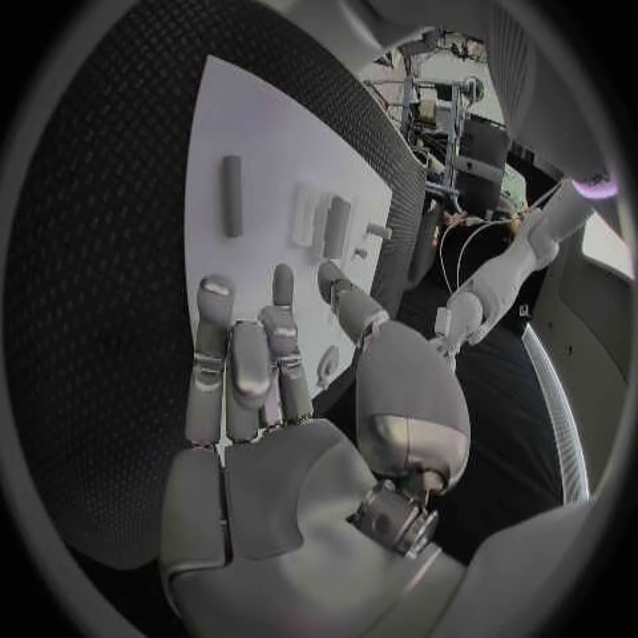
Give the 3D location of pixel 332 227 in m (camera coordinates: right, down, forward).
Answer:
(0.022, -0.083, 0.195)

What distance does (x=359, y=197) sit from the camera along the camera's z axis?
25.3cm

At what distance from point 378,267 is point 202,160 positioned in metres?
0.400

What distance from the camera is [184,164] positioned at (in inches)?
3.55

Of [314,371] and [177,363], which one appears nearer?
[177,363]

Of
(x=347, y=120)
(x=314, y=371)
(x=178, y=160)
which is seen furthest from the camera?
(x=314, y=371)

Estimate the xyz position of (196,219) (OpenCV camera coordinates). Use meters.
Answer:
(-0.090, -0.060, 0.111)

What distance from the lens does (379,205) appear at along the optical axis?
0.311 metres

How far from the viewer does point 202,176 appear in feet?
0.334

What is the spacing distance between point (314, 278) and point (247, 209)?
121 mm

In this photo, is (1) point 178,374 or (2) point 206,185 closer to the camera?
(2) point 206,185

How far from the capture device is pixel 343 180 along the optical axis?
21.3 centimetres

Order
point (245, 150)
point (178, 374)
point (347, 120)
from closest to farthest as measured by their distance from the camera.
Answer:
1. point (245, 150)
2. point (178, 374)
3. point (347, 120)

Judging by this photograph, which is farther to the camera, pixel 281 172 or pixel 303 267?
pixel 303 267

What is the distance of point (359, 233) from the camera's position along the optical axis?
28.4 cm

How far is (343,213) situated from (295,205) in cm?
5.5

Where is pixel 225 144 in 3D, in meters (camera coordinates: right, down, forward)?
(-0.069, -0.108, 0.103)

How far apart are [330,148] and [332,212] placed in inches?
2.68

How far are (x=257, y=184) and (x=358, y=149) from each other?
0.576 ft

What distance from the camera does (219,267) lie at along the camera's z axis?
0.140 meters

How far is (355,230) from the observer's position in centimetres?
27.1

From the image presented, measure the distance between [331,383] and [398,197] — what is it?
41.6 centimetres

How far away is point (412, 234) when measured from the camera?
1.919 ft
